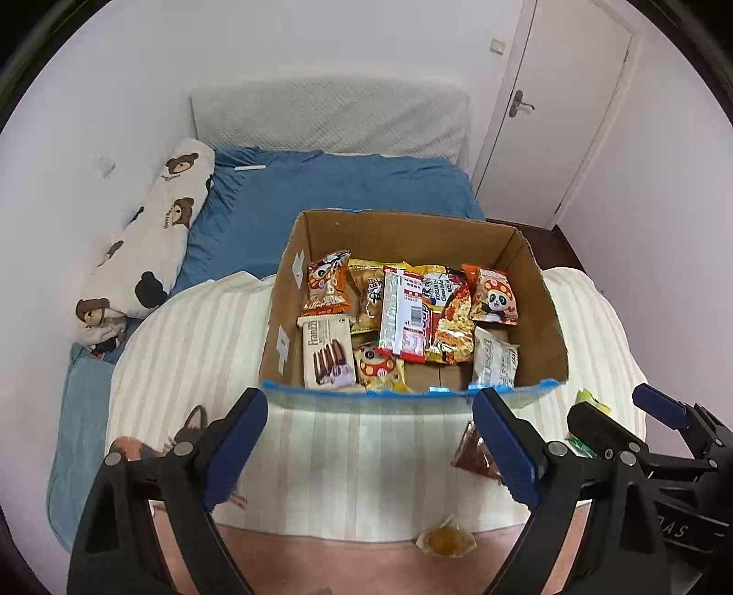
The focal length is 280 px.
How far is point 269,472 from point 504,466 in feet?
0.962

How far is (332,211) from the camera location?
369mm

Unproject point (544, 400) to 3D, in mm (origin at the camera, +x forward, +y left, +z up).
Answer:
(334, -251, -123)

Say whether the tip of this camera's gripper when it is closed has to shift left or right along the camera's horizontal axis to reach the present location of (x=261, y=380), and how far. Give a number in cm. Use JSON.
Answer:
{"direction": "left", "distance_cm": 10.1}

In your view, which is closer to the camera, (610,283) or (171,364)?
(171,364)

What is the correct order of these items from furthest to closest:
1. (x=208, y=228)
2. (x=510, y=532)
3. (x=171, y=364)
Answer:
1. (x=208, y=228)
2. (x=171, y=364)
3. (x=510, y=532)

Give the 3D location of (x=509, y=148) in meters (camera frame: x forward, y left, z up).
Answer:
(1.405, -0.899, 1.061)

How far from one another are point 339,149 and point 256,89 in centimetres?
58.9

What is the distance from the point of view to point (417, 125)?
1250mm

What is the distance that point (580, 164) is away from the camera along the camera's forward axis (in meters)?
1.413

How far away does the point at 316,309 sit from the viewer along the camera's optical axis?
1.264ft

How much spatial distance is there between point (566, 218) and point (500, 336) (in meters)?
2.155

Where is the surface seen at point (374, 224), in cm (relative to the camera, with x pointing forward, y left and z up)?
(38.5, -0.7, 12.9)

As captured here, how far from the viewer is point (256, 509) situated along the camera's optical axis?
0.253m

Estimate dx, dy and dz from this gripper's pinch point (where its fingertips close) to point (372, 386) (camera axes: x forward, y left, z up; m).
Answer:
(0.199, -0.005, -0.052)

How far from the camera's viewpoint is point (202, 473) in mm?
62

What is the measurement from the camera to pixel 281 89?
1.036 metres

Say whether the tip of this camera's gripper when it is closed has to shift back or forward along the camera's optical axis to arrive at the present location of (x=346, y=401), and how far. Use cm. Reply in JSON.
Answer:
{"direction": "forward", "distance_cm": 13.8}

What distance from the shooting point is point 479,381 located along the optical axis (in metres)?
0.325

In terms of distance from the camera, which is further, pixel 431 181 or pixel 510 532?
pixel 431 181

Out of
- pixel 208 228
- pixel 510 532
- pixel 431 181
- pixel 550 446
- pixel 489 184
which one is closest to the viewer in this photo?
pixel 550 446

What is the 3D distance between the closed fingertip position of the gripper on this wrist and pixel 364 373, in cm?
20.6

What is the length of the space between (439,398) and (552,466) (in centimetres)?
19.2

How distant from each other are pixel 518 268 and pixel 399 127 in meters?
1.284

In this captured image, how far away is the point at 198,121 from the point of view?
3.492ft

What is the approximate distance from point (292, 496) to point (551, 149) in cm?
216.2
